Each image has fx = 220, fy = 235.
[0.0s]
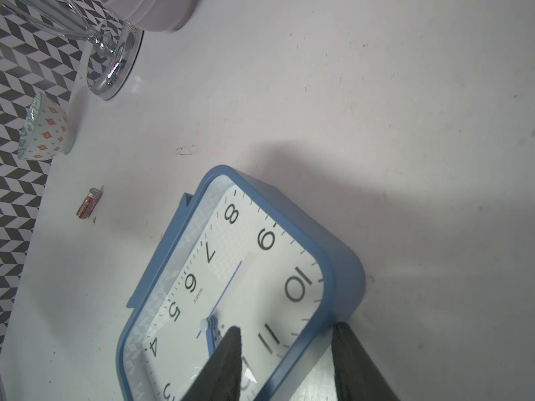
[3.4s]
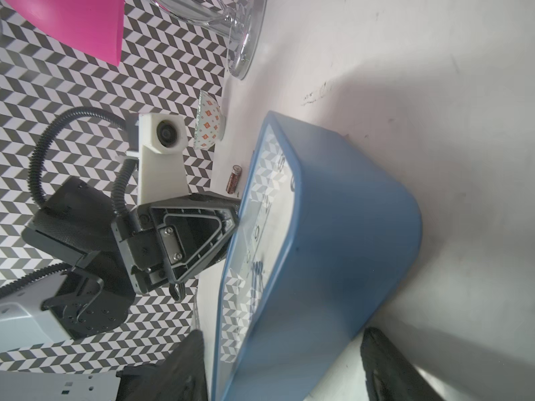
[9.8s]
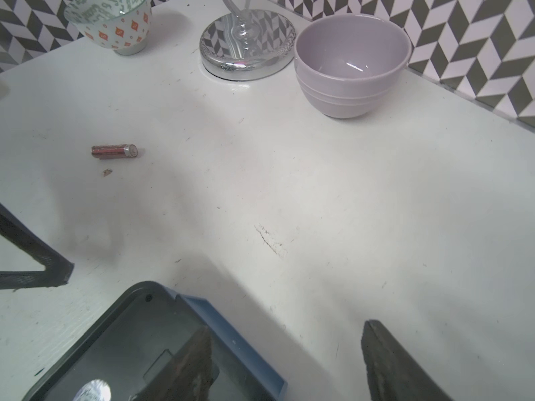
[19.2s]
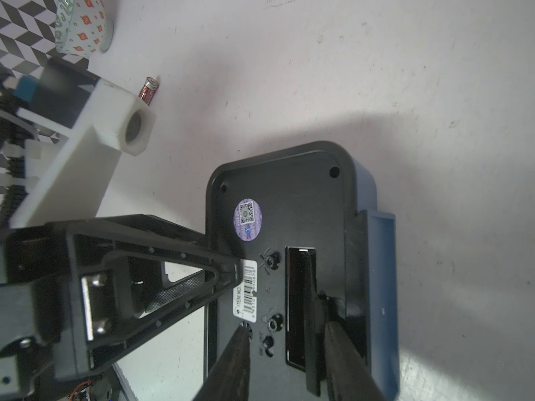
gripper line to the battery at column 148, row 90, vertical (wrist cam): 8 centimeters up
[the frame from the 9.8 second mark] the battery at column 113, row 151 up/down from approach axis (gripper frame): 2 centimeters up
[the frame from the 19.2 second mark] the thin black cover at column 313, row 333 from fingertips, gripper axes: 2 centimeters right, 0 centimeters up, 0 centimeters back
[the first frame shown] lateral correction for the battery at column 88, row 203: left
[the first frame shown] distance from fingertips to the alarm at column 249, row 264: 4 centimeters
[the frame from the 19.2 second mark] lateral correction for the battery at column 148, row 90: left
